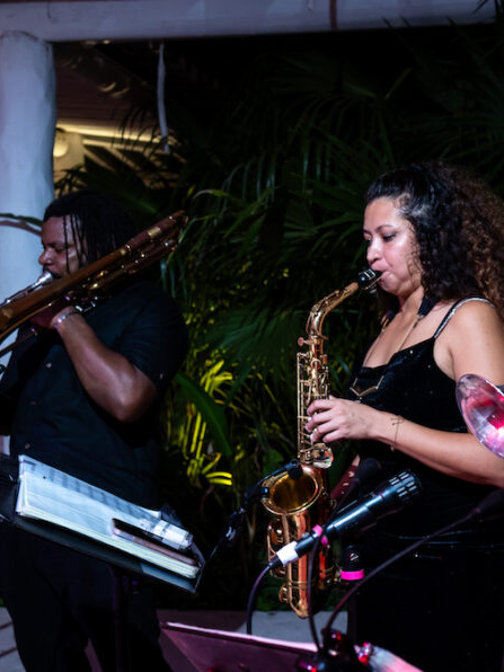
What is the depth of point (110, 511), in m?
1.617
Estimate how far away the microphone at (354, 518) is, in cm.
140.4
